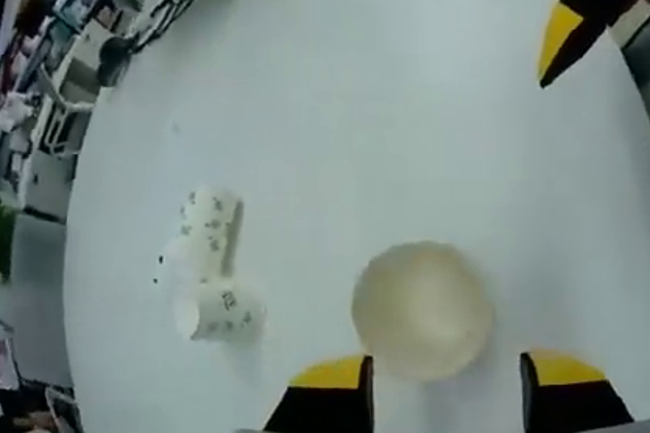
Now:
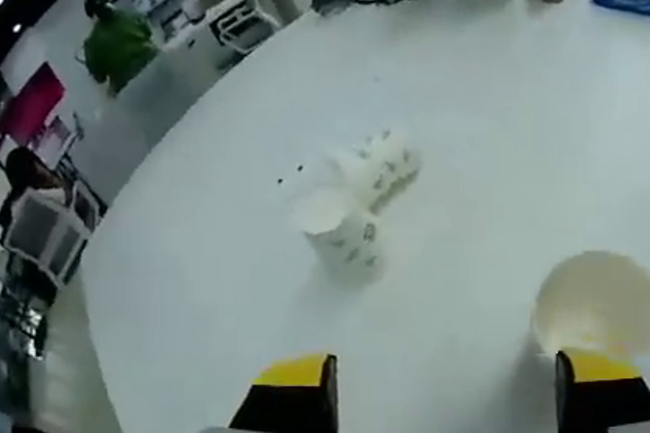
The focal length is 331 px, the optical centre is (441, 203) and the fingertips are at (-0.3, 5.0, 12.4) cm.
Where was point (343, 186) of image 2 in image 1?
[184, 276]
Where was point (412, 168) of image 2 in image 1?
[232, 210]
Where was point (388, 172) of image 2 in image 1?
[214, 230]
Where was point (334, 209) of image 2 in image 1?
[188, 305]
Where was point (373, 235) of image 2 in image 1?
[234, 301]
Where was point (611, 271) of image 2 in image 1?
[422, 258]
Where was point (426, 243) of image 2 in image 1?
[282, 272]
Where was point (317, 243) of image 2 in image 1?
[198, 339]
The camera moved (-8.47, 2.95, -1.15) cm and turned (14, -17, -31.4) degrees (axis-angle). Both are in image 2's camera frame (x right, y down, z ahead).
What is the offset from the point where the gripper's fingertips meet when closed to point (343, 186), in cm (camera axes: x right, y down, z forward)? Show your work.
Match in image 1: (184, 276)
Lens distortion: too large to triangulate
Depth ≈ 31.3 cm
Right of the camera ≈ -9.5 cm
Down from the camera ≈ -1.7 cm
Offset = (right, down, depth) - fingertips = (-9.5, -1.7, 31.3) - (-0.3, 5.0, 12.4) = (-9.2, -6.7, 18.9) cm
Would the fingertips close on that exact spot? no
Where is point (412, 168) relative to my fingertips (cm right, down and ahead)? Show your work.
Match in image 1: (232, 210)
Lens distortion: too large to triangulate
Depth ≈ 35.9 cm
Right of the camera = (x - centre x) · depth / focal length = (412 - 441) · 35.9 / 331 = -3.1 cm
Down from the camera = (y - centre y) · depth / focal length = (168 - 203) · 35.9 / 331 = -3.8 cm
Offset = (right, down, depth) - fingertips = (-3.1, -3.8, 35.9) - (-0.3, 5.0, 12.4) = (-2.8, -8.8, 23.5) cm
Would the fingertips close on that exact spot? no
